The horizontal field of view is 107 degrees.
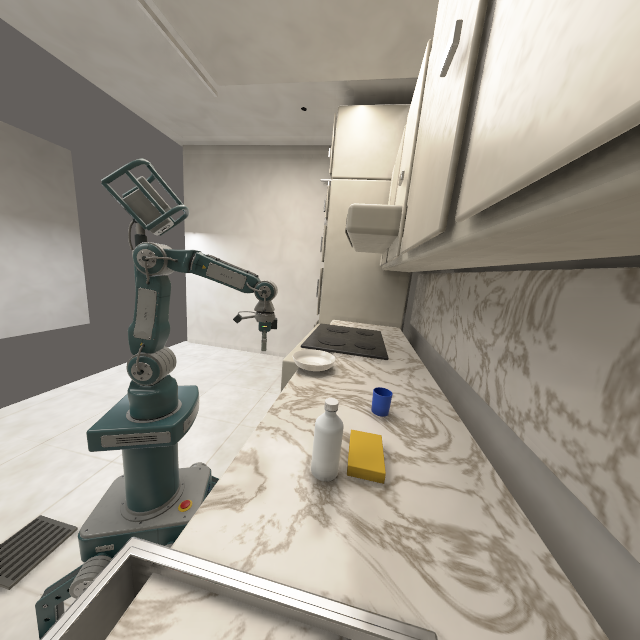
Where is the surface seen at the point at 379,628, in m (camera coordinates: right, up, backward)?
(0.080, -0.414, -0.317)

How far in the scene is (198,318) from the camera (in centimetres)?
391.0

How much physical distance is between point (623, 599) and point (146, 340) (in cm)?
135.8

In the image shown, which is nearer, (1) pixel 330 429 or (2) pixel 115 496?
(1) pixel 330 429

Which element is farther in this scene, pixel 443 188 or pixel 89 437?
pixel 89 437

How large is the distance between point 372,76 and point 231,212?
2.405 metres

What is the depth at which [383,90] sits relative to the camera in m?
2.098

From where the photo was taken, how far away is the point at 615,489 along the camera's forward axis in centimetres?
49.2

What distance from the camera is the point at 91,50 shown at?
1.957 metres

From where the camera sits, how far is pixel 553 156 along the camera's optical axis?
0.187 m

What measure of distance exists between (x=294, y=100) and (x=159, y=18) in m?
1.103

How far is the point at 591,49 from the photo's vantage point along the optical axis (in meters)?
0.164

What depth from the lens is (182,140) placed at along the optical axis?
3307 millimetres

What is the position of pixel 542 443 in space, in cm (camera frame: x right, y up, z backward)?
(64.7, -35.9, -68.7)

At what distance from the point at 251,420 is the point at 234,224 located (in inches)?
109.30

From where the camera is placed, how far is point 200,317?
12.795ft

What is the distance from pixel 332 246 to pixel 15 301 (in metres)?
4.906

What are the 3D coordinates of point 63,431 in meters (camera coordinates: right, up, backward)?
(-1.980, -0.861, -1.823)

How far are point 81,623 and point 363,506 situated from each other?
1.472 ft

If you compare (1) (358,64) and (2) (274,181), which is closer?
(1) (358,64)

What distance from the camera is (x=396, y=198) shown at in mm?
1439

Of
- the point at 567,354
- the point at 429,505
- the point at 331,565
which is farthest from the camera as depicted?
the point at 567,354

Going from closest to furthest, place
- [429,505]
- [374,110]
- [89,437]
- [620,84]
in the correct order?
1. [620,84]
2. [429,505]
3. [89,437]
4. [374,110]
